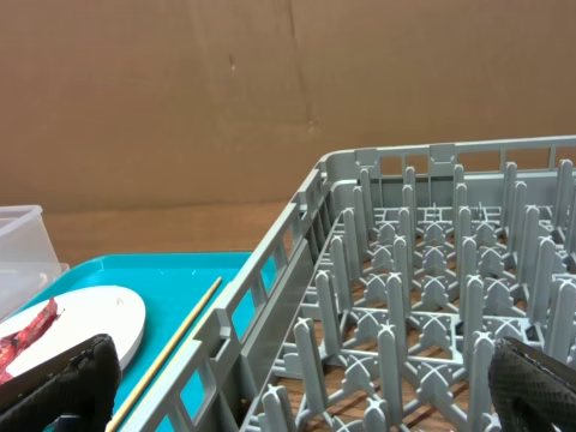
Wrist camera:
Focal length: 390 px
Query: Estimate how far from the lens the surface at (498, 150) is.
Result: About 43.9 centimeters
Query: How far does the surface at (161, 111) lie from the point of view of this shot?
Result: About 64.5 centimeters
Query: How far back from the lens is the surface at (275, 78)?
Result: About 57.1 centimeters
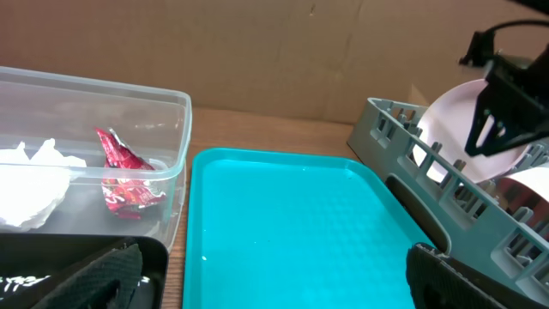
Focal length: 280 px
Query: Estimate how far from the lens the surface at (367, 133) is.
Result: About 54.7 centimeters
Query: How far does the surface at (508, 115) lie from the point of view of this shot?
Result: About 29.0 centimeters
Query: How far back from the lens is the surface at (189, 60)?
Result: About 54.1 centimeters
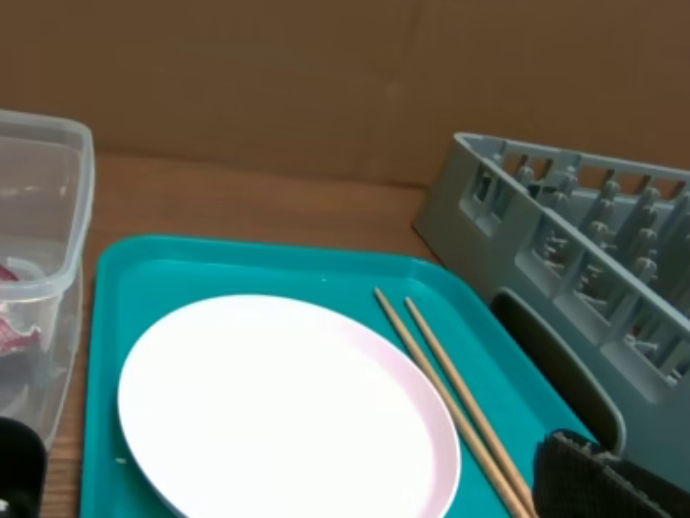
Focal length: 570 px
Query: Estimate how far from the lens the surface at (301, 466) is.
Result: About 29.8 centimeters
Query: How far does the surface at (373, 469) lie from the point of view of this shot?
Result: About 31.1 centimeters
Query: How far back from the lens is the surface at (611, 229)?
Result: About 67.0 centimeters
